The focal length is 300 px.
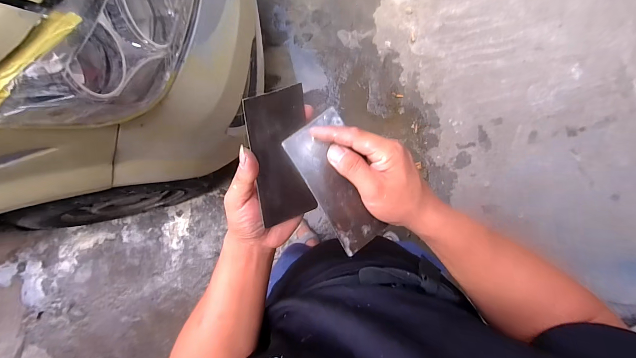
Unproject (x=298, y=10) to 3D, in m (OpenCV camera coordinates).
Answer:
(-0.098, -0.861, 1.523)

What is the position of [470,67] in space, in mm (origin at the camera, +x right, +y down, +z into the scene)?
(720, -525, 1400)

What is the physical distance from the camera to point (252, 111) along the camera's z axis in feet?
0.92

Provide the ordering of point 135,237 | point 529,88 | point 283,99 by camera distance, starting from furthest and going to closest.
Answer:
point 135,237
point 529,88
point 283,99

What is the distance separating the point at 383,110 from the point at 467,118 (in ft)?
1.27

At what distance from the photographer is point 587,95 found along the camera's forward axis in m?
1.26

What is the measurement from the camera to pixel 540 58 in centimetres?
132.7

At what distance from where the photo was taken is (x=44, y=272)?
149.4 centimetres

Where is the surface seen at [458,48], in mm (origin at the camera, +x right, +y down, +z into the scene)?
(669, -624, 1417)

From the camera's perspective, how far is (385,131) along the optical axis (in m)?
1.43

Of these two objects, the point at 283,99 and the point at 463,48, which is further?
the point at 463,48

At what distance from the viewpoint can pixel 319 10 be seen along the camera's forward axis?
1514 mm

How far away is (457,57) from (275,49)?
35.12 inches

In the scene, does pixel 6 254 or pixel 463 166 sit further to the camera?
pixel 6 254

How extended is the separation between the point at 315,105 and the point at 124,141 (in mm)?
955

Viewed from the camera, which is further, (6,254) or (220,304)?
(6,254)

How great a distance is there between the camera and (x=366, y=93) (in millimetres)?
1449

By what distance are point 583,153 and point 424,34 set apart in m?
0.88

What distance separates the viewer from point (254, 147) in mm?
288

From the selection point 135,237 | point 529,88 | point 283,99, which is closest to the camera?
point 283,99

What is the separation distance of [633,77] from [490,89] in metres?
0.55

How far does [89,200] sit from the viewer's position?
0.87 meters

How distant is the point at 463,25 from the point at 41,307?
2477mm
